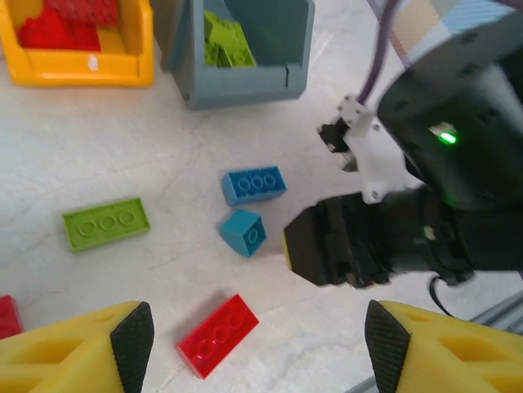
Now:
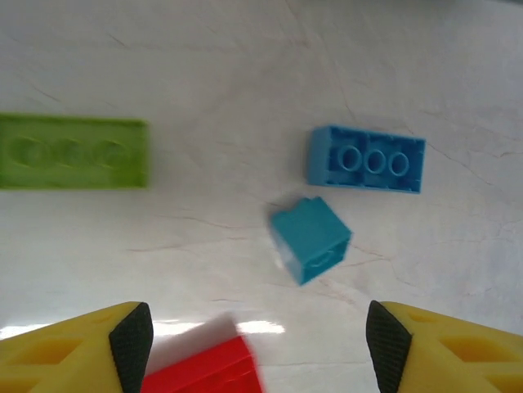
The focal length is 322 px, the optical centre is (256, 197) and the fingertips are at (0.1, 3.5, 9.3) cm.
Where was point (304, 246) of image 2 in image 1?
[239, 229]
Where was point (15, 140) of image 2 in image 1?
[75, 225]
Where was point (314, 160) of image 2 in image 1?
[227, 193]
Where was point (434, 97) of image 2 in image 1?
[276, 149]
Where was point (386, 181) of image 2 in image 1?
[267, 189]
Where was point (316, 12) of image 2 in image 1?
[201, 129]
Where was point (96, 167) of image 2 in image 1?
[121, 226]
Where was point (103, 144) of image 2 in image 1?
[121, 214]
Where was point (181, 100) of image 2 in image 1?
[151, 186]
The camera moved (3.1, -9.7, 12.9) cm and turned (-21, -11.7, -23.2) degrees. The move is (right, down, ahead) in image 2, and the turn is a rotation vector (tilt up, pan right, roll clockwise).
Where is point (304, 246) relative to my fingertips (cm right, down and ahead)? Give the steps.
In image 1: (239, 229)
Lens distortion: small
Corrected for the turn = (239, 229) rotated by (21, 11.7, 23.2) degrees = (317, 115)
Shift in y = 115 − 246 = -131 px
Pixels from centre = 115 − 197 = -82 px
Depth = (focal length × move down − pixels from centre × move ahead) ÷ shift = (322 × (-9.7) − (-82) × 12.9) ÷ (-131) = (-3123.4 − (-1057.8)) ÷ (-131) = -2065.6 ÷ (-131) = 15.8 cm
Right of the camera = (x − centre x) × depth ÷ focal length = (304 − 256) × 15.8 ÷ 322 = 2.4 cm
Down from the camera = (y − centre y) × depth ÷ focal length = (246 − 197) × 15.8 ÷ 322 = 2.4 cm
From the fingertips = (right, down, depth) − fingertips = (2.4, 2.4, 15.8) − (0.1, 3.5, 9.3) = (2.3, -1.1, 6.5) cm
Between the fingers? no
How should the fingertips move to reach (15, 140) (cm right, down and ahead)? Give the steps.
In image 1: (75, 225)
Lens distortion: small
Corrected for the turn = (75, 225) rotated by (21, 11.7, 23.2) degrees = (170, 49)
Shift in x = 170 − 15 = 155 px
Pixels from centre = 170 − 256 = -86 px
Depth = (focal length × move right − pixels from centre × move ahead) ÷ shift = (322 × 3.1 − (-86) × 12.9) ÷ 155 = (998.2 − (-1109.4)) ÷ 155 = 2107.6 ÷ 155 = 13.6 cm
Right of the camera ≈ -10.4 cm
Down from the camera ≈ -2.4 cm
From the fingertips = (right, down, depth) − fingertips = (-10.4, -2.4, 13.6) − (0.1, 3.5, 9.3) = (-10.5, -5.9, 4.3) cm
Between the fingers? no
